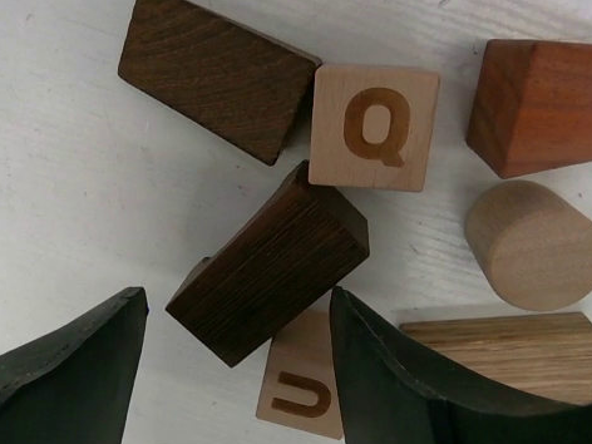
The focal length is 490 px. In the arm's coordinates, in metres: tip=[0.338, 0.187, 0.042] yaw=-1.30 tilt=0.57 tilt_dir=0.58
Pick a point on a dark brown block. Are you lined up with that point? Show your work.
Dark brown block: at (269, 261)
Where the gripper would land: (236, 301)
Error right in the image ≈ 0.010 m
Error up in the image ≈ 0.015 m
Image right, in the arm's axes = (cos(yaw), sin(yaw)) = (cos(-1.30), sin(-1.30)) = (0.267, -0.964)
Image up, in the arm's axes = (-sin(yaw), cos(yaw)) = (0.964, 0.267)
Move = error right * image right + error up * image up = 0.010 * (0.267, -0.964) + 0.015 * (0.964, 0.267) = (0.017, -0.006) m
New position = tip + move = (0.338, 0.187) + (0.017, -0.006) = (0.355, 0.181) m
Distance to move = sqrt(0.017^2 + (-0.006)^2) = 0.018 m
Lined up (within 0.02 m)? 0.018 < 0.02, so yes
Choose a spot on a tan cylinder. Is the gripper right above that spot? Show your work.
Tan cylinder: at (536, 242)
Where the gripper would land: (236, 301)
Error right in the image ≈ 0.081 m
Error up in the image ≈ 0.025 m
Image right, in the arm's axes = (cos(yaw), sin(yaw)) = (cos(-1.30), sin(-1.30)) = (0.267, -0.964)
Image up, in the arm's axes = (-sin(yaw), cos(yaw)) = (0.964, 0.267)
Move = error right * image right + error up * image up = 0.081 * (0.267, -0.964) + 0.025 * (0.964, 0.267) = (0.046, -0.071) m
New position = tip + move = (0.338, 0.187) + (0.046, -0.071) = (0.384, 0.116) m
Distance to move = sqrt(0.046^2 + (-0.071)^2) = 0.085 m
Lined up (within 0.02 m)? 0.085 >= 0.02, so no
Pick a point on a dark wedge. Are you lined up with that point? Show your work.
Dark wedge: at (213, 72)
Where the gripper would land: (236, 301)
Error right in the image ≈ -0.009 m
Error up in the image ≈ 0.066 m
Image right, in the arm's axes = (cos(yaw), sin(yaw)) = (cos(-1.30), sin(-1.30)) = (0.267, -0.964)
Image up, in the arm's axes = (-sin(yaw), cos(yaw)) = (0.964, 0.267)
Move = error right * image right + error up * image up = -0.009 * (0.267, -0.964) + 0.066 * (0.964, 0.267) = (0.061, 0.026) m
New position = tip + move = (0.338, 0.187) + (0.061, 0.026) = (0.399, 0.213) m
Distance to move = sqrt(0.061^2 + 0.026^2) = 0.066 m
Lined up (within 0.02 m)? 0.066 >= 0.02, so no
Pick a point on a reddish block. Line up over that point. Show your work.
Reddish block: at (552, 102)
Where the gripper would land: (236, 301)
Error right in the image ≈ 0.076 m
Error up in the image ≈ 0.061 m
Image right, in the arm's axes = (cos(yaw), sin(yaw)) = (cos(-1.30), sin(-1.30)) = (0.267, -0.964)
Image up, in the arm's axes = (-sin(yaw), cos(yaw)) = (0.964, 0.267)
Move = error right * image right + error up * image up = 0.076 * (0.267, -0.964) + 0.061 * (0.964, 0.267) = (0.079, -0.057) m
New position = tip + move = (0.338, 0.187) + (0.079, -0.057) = (0.417, 0.130) m
Distance to move = sqrt(0.079^2 + (-0.057)^2) = 0.097 m
Already lined up (within 0.02 m)? 0.097 >= 0.02, so no
